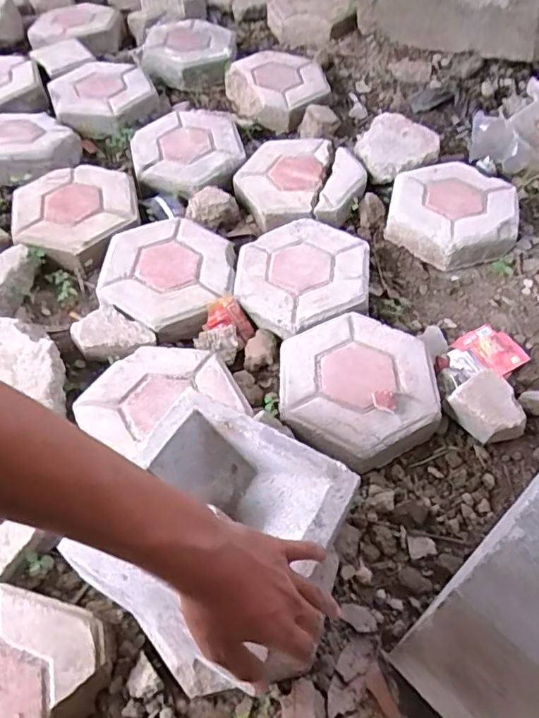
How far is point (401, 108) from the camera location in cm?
113.7

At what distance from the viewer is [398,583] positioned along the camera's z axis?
602 mm

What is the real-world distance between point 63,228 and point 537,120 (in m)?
0.897

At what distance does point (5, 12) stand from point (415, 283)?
1241 mm

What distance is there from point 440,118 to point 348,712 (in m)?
1.067

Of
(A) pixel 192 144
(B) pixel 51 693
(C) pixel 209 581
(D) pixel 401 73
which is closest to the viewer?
(C) pixel 209 581

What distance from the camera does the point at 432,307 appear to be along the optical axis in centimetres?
83.7

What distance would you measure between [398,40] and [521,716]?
1314 millimetres

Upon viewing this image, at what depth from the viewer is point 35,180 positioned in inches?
36.80

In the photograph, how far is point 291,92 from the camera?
110.3cm

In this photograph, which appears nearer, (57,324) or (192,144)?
(57,324)

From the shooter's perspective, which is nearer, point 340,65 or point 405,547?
point 405,547

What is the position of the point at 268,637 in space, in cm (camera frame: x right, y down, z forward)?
(-0.1, 19.8, 38.6)

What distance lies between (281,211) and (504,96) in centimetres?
62.3

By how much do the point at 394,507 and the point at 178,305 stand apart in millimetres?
401

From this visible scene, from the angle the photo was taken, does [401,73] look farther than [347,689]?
Yes

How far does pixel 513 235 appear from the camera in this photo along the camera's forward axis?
85.9 cm

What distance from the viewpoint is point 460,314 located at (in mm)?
823

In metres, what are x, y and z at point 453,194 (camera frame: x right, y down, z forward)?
(0.306, -0.274, 0.907)

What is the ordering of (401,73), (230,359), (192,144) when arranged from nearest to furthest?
1. (230,359)
2. (192,144)
3. (401,73)

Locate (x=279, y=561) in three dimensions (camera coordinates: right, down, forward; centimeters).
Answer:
(0.8, 15.3, 41.1)

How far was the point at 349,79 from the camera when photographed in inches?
47.86

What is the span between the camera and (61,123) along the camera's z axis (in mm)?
1057
